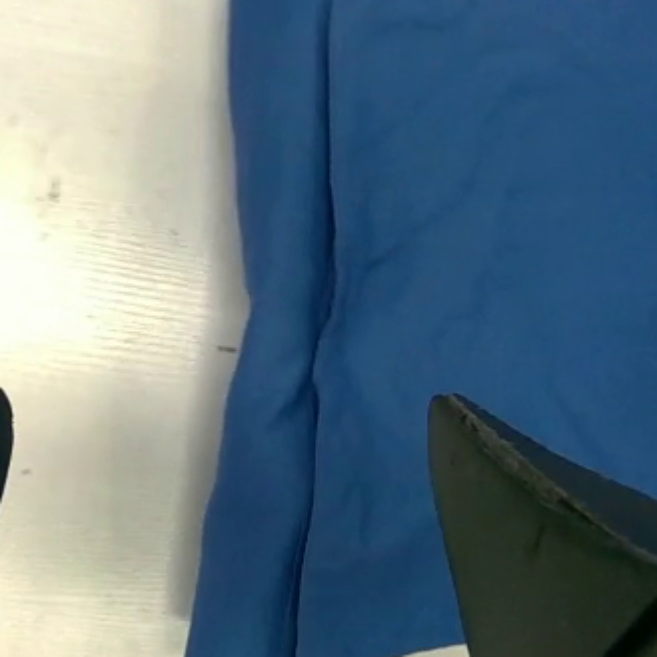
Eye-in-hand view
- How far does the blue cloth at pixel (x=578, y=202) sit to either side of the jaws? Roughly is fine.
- Right 17 centimetres.
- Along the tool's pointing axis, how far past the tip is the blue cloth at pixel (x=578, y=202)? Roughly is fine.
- Roughly 23 centimetres.
